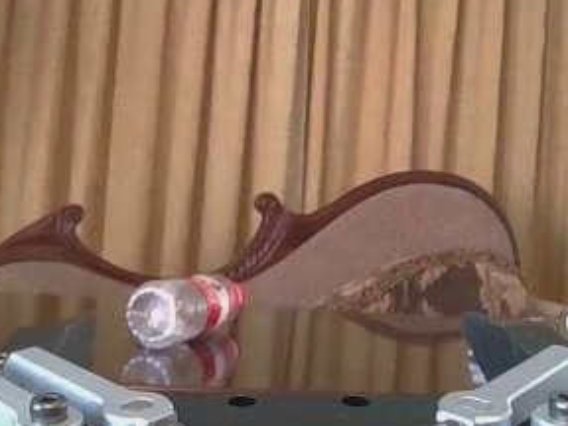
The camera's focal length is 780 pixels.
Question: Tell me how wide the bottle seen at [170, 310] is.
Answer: approximately 56 mm

